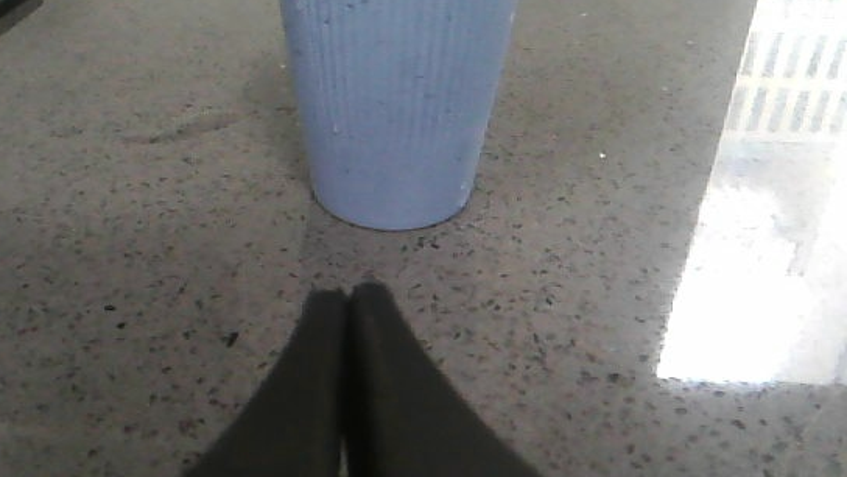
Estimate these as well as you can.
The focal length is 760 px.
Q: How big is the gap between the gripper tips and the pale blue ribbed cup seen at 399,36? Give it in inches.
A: My estimate: 4 in.
